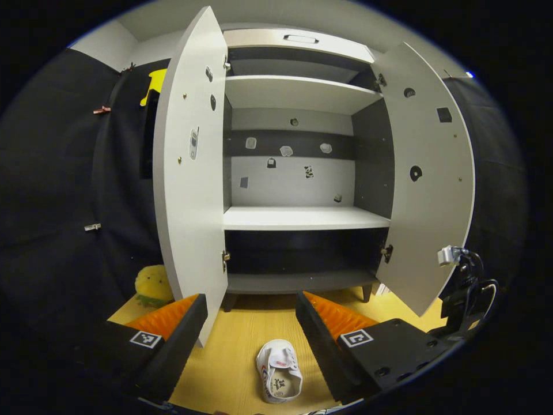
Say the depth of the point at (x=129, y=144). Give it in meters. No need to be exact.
Roughly 0.63m from the viewpoint.

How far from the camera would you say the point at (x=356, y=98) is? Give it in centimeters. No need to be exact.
Somewhere near 46cm.

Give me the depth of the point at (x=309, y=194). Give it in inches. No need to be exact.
27in or so.

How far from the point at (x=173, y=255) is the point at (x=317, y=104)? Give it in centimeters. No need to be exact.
Around 67cm, point to point.

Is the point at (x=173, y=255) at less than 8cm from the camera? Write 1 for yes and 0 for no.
0

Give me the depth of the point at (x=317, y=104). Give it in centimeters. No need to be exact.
I'd say 56cm.

